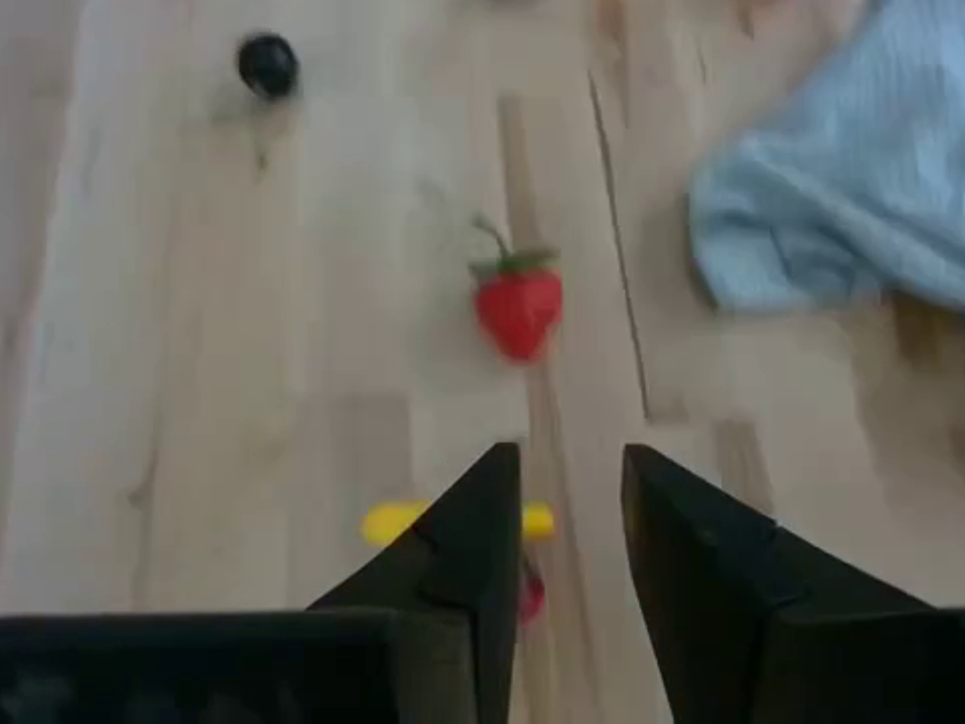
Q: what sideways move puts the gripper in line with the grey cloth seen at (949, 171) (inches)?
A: right 6.3
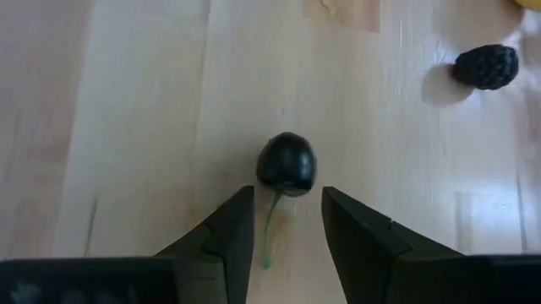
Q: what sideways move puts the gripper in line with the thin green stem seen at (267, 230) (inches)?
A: left 0.4
